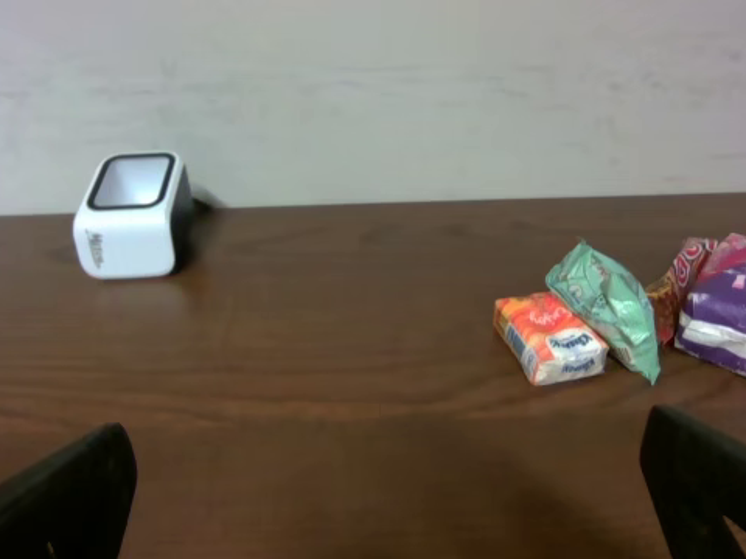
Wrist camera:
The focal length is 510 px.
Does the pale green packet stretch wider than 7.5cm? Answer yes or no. No
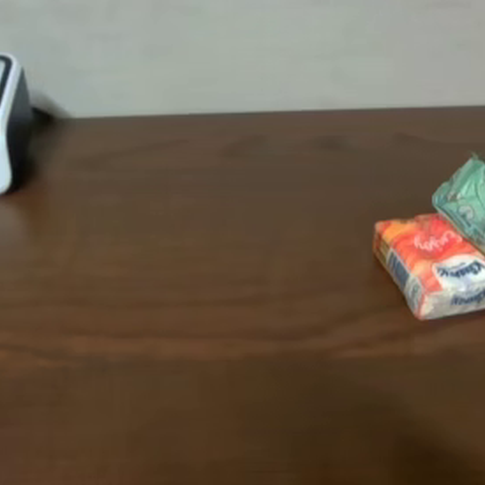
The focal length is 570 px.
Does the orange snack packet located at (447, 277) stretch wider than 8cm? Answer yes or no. No
